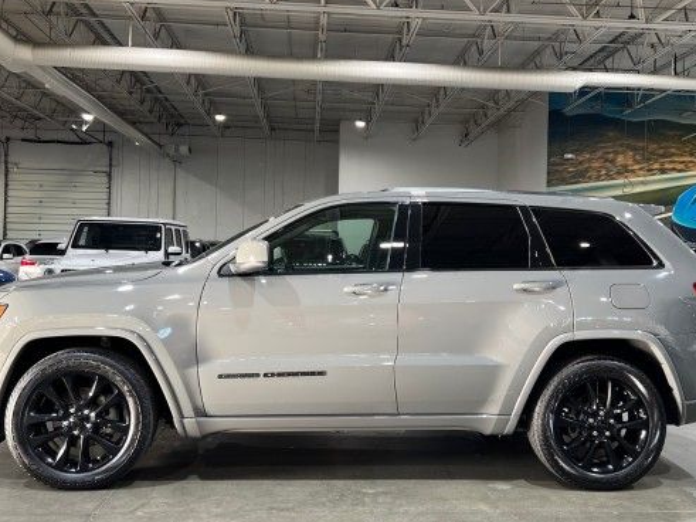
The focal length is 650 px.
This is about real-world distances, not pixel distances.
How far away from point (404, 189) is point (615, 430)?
6.50 ft

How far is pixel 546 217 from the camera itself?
4.13 meters

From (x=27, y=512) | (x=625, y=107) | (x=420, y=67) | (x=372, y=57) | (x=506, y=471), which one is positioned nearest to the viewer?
(x=27, y=512)

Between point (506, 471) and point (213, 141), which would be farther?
point (213, 141)

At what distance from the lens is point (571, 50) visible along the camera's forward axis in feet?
52.7

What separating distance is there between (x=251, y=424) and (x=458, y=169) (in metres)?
21.2

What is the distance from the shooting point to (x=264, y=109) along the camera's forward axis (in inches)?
869

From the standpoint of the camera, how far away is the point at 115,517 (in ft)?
11.7

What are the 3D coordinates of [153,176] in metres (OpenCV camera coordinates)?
(-7.69, -3.36, 25.98)

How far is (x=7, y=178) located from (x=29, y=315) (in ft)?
79.9

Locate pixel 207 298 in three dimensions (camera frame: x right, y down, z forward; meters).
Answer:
(-0.82, 0.22, 3.85)

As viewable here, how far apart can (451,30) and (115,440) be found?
42.1 ft

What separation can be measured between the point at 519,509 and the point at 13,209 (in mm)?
25883

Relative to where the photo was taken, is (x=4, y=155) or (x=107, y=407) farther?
(x=4, y=155)

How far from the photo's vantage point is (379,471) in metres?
4.32

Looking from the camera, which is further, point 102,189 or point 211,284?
point 102,189

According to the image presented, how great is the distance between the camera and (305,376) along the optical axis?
384 centimetres

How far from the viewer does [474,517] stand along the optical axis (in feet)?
11.9

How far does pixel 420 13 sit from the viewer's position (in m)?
11.1

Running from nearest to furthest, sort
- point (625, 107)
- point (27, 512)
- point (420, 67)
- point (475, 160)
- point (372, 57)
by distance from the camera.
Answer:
point (27, 512) < point (420, 67) < point (372, 57) < point (625, 107) < point (475, 160)

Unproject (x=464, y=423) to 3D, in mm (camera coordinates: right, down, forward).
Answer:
(701, 975, 3965)

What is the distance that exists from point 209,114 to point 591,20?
45.6 ft

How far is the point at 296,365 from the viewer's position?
384 cm
